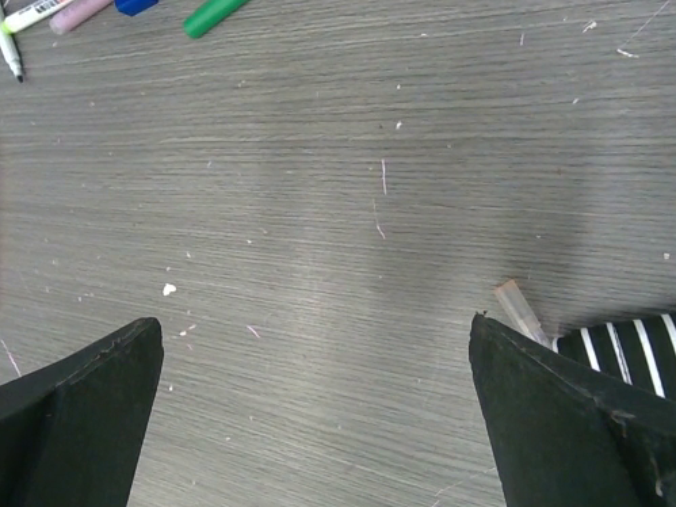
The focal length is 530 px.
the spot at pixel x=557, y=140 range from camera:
22.5cm
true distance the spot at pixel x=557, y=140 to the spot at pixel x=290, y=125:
12.9cm
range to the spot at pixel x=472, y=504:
25.3cm
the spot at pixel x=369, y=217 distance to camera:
26.3cm
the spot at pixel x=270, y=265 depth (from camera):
29.0cm
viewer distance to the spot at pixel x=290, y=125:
27.8cm
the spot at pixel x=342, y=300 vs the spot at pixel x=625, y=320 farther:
the spot at pixel x=342, y=300
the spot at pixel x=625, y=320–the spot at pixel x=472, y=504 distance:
11.2cm
